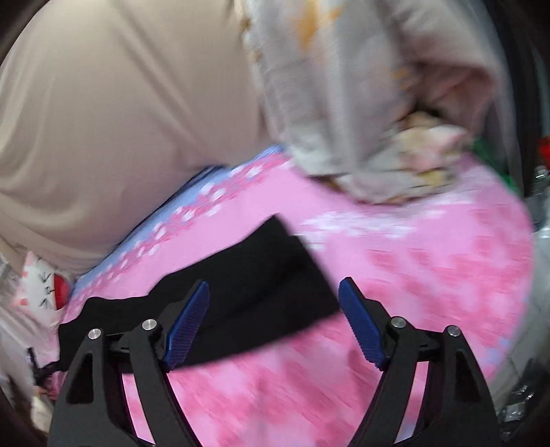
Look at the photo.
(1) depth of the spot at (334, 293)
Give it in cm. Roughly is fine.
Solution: The camera is 21 centimetres from the spot at (334, 293).
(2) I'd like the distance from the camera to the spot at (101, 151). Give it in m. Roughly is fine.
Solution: 0.38 metres or so.
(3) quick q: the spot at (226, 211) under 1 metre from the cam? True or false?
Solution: True
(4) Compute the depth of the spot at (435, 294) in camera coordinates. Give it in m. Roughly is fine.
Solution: The depth is 0.18 metres.
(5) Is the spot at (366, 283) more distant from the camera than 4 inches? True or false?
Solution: True
